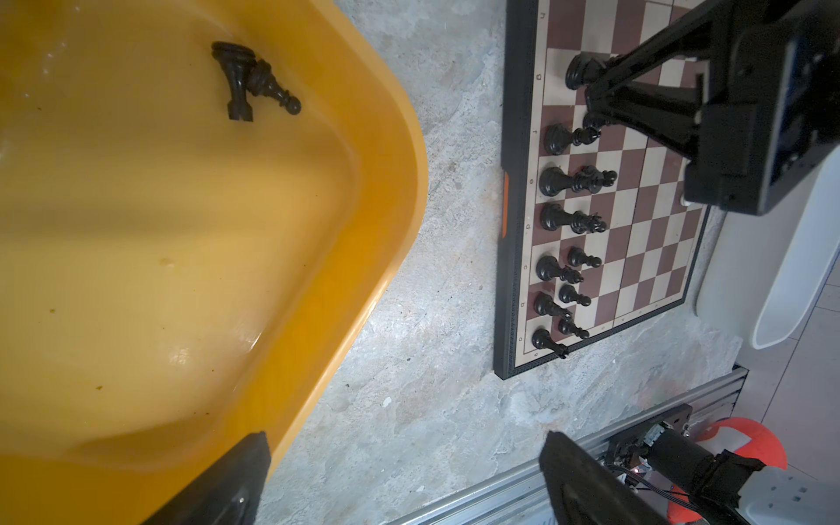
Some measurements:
Ranking the objects by how close they appear to the image's bottom edge, closest first, does the orange strip rank above the black pawn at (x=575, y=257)?
1. yes
2. no
Answer:
2
To slide the black pawn to the nearest side edge of the photo, which way should it move, left or right?
1. left
2. right
Answer:
2
To come at the orange strip from its side facing away from the gripper, should you approach it from its right or left, in the camera's view?
1. right
2. left
Answer:
1
